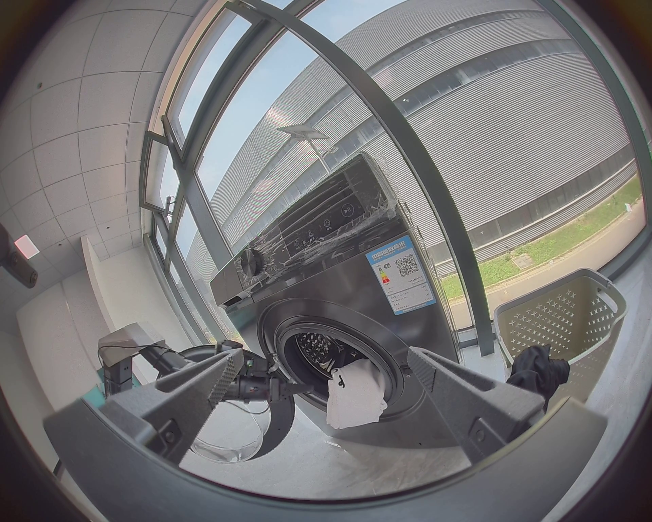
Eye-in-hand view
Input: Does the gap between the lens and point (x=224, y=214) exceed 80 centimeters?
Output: Yes
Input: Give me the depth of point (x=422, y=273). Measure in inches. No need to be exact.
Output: 9 inches.
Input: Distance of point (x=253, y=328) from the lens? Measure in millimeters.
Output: Depth: 474 millimeters.
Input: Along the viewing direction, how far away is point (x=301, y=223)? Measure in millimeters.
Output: Looks like 286 millimeters.
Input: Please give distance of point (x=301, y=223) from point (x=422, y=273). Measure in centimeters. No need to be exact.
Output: 20 centimeters or so.
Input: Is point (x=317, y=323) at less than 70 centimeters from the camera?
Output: Yes
